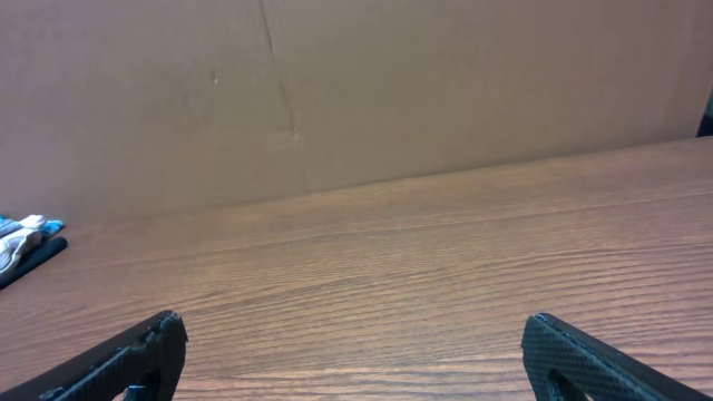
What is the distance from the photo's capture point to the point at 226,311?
398mm

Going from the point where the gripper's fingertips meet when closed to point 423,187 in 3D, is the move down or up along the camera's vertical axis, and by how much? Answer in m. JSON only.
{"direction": "up", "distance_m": 0.053}

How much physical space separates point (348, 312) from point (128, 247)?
426 mm

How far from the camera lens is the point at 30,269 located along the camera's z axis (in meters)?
0.57

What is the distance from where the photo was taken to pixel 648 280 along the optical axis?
1.084 feet

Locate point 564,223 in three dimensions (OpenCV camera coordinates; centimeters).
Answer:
(25.5, 2.9, 43.4)

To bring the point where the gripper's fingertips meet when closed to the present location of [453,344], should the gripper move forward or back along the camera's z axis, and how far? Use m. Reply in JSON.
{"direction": "forward", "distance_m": 0.211}

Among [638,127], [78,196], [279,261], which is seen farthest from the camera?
[78,196]

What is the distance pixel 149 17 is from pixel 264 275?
40.4 cm

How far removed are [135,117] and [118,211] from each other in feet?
0.68

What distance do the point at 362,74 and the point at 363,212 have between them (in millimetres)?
210

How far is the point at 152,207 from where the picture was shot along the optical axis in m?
0.68

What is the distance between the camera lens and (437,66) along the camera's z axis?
541 millimetres

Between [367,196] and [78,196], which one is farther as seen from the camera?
[78,196]

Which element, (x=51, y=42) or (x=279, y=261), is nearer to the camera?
(x=279, y=261)

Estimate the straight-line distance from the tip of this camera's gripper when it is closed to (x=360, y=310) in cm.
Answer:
28.1

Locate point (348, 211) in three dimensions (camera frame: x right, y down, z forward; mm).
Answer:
(-8, 19, 562)

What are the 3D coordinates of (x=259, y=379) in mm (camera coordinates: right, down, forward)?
(-81, 155, 310)

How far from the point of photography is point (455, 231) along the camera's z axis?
461 mm

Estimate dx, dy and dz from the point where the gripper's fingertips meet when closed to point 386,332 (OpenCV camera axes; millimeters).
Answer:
(30, 88, 237)

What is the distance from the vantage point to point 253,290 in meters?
0.42

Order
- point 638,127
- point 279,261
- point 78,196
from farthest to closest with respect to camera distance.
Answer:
point 78,196 → point 638,127 → point 279,261

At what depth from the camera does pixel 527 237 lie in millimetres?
420

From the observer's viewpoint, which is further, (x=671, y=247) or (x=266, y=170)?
(x=266, y=170)

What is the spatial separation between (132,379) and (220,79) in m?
0.55

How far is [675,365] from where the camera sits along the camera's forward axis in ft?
0.84

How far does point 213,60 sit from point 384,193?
334 millimetres
